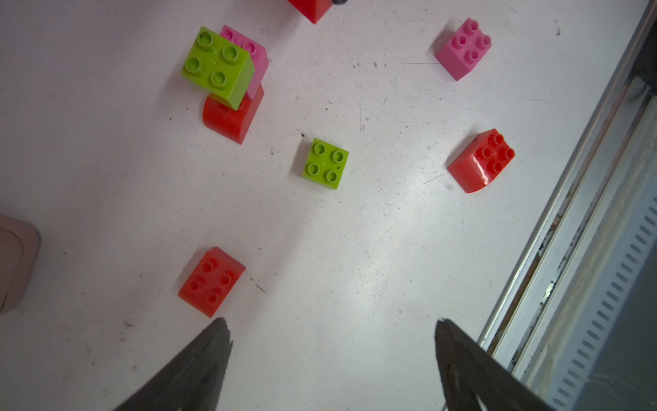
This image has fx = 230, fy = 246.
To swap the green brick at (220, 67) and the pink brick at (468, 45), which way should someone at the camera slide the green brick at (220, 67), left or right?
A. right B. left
A
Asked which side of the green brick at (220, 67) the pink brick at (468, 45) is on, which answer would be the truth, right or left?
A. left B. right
B
